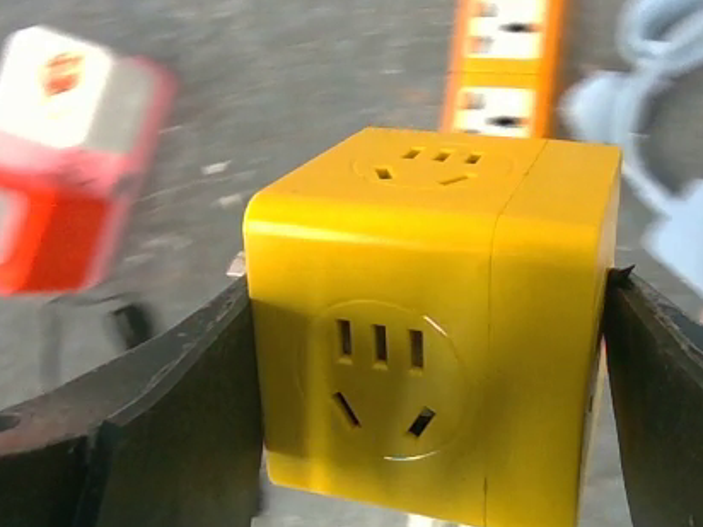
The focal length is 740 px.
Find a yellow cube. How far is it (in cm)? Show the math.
Pixel: (430, 239)
Endpoints: (253, 302), (597, 344)
Size in pixels = √((597 − 253)² + (344 − 302)²) = 347 px
Actual size ≈ 5.8 cm
Depth = focal length × actual size / size in pixels = 740 × 5.8 / 347 = 12.4 cm
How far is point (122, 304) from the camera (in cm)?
46.8
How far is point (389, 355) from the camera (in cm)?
12.2
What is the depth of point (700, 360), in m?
0.096
